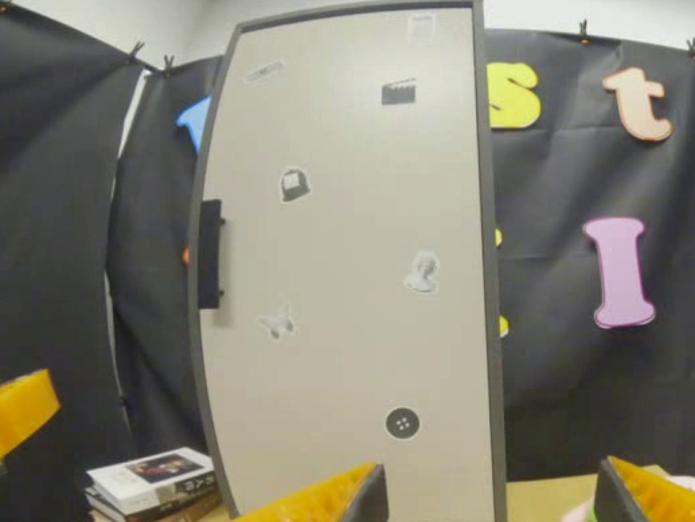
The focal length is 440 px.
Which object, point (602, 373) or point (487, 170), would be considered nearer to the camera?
point (487, 170)

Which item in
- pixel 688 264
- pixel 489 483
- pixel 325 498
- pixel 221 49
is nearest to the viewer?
pixel 325 498

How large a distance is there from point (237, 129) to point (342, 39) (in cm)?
20.7

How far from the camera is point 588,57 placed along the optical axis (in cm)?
97.6

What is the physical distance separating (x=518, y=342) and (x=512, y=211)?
380 millimetres

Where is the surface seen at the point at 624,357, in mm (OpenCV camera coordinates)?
(694, 276, 896)

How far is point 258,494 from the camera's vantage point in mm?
506

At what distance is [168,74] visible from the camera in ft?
4.574

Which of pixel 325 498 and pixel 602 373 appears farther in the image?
pixel 602 373

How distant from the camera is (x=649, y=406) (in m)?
0.858

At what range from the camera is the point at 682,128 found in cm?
85.7

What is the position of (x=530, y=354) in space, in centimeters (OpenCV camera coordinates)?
(45.2, 26.7, 97.8)

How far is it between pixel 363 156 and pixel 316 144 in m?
0.069

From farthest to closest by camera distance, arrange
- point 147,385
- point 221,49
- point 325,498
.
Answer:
point 221,49, point 147,385, point 325,498

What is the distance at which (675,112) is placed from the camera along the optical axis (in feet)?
2.849

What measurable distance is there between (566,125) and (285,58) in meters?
0.776

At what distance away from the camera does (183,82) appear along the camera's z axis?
137.5 cm

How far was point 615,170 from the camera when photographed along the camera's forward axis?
36.73 inches

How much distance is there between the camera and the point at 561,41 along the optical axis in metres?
0.992

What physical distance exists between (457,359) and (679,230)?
877 mm

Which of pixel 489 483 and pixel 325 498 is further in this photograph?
pixel 489 483

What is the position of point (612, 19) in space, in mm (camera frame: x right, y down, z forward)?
(804, -1002, 1063)

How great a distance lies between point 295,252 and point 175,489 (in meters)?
0.580
